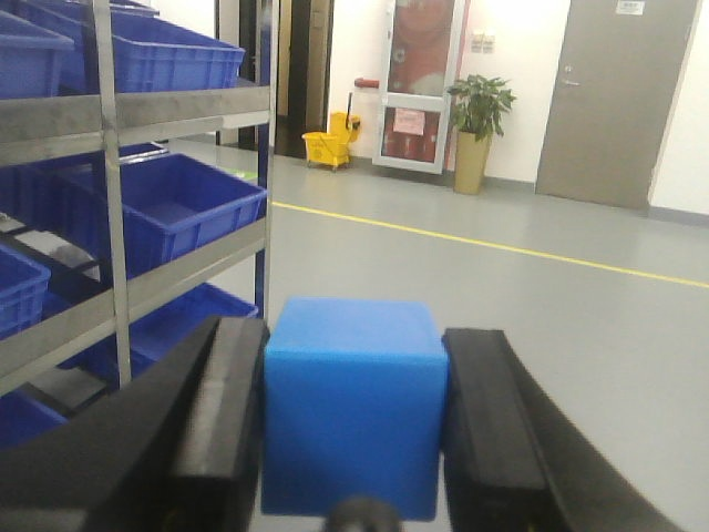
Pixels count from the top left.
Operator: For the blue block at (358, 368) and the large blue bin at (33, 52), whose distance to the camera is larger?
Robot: the large blue bin
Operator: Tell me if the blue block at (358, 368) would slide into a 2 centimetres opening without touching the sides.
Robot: no
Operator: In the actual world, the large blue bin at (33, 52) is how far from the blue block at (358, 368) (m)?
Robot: 1.023 metres
